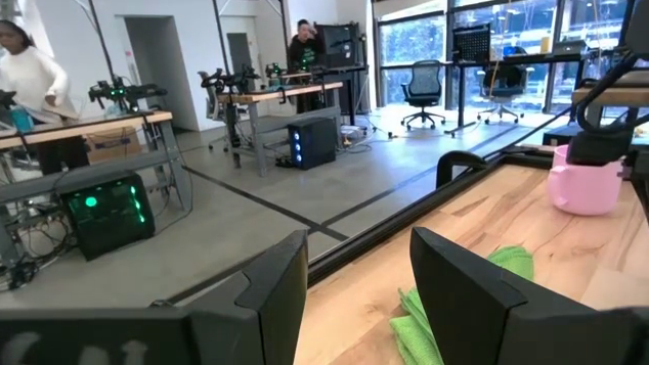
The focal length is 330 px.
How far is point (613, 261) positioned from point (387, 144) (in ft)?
12.53

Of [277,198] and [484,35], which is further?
[484,35]

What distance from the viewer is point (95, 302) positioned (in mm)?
1748

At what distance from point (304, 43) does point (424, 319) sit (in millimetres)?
4001

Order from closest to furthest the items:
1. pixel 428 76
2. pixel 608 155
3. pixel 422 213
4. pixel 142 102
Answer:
pixel 608 155, pixel 422 213, pixel 142 102, pixel 428 76

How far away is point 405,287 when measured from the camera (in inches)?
14.90

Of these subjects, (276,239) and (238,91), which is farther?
(238,91)

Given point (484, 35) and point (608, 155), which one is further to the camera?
point (484, 35)

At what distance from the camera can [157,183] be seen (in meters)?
2.98

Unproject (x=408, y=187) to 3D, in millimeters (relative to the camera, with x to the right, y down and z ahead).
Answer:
(713, 44, 2799)

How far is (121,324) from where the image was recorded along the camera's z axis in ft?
0.12

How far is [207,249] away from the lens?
2.16 metres

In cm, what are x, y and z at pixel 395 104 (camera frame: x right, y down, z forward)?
(119.7, -130.9, 558.2)

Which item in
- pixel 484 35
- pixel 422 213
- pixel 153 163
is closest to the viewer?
pixel 422 213

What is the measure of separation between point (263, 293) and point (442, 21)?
5513mm

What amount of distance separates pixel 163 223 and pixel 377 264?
2.57m

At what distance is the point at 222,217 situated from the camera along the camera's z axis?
2600mm

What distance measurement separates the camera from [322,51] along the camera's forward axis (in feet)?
12.95

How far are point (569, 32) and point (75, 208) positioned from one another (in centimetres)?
519.9

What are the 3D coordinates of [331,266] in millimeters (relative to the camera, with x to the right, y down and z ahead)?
(8, 107, 421)

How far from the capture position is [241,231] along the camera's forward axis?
2.34 metres

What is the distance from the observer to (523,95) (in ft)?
13.87

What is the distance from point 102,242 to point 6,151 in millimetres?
832
